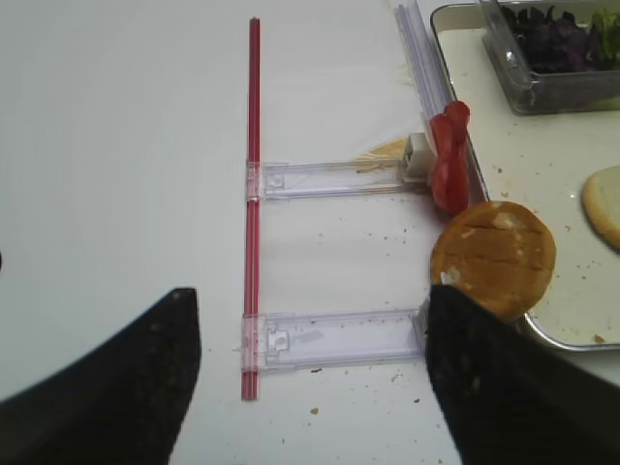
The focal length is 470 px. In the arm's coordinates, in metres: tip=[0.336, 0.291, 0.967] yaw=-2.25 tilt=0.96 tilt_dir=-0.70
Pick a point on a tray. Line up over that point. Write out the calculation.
Tray: at (535, 160)
Going straight down, the gripper lands at: (299, 443)
Error right in the image ≈ 0.203 m
Error up in the image ≈ 0.219 m
Image right, in the arm's axes = (cos(yaw), sin(yaw)) = (cos(-2.25), sin(-2.25)) = (-0.628, -0.778)
Image up, in the arm's axes = (-sin(yaw), cos(yaw)) = (0.778, -0.628)
Move = error right × image right + error up × image up = 0.203 × (-0.628, -0.778) + 0.219 × (0.778, -0.628) = (0.043, -0.295) m
Goal = tip + move = (0.336, 0.291) + (0.043, -0.295) = (0.379, -0.004) m
Length of the move = √(0.043² + (-0.295)²) = 0.298 m
Lined up already (within 0.02 m)? 0.298 ≥ 0.02, so no
